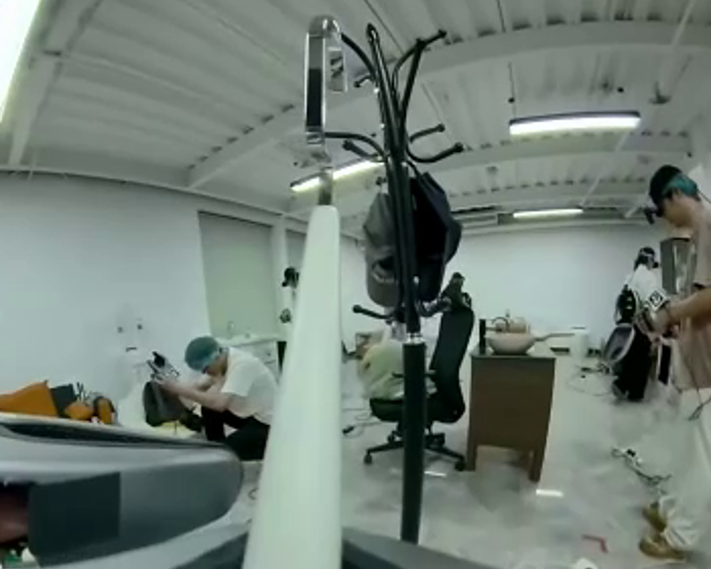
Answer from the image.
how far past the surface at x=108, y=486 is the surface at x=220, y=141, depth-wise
10.2 ft

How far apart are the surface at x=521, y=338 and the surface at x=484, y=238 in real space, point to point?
14.6 ft

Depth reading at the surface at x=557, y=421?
8.2 ft

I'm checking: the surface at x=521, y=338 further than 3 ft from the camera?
yes

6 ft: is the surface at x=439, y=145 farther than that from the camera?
yes

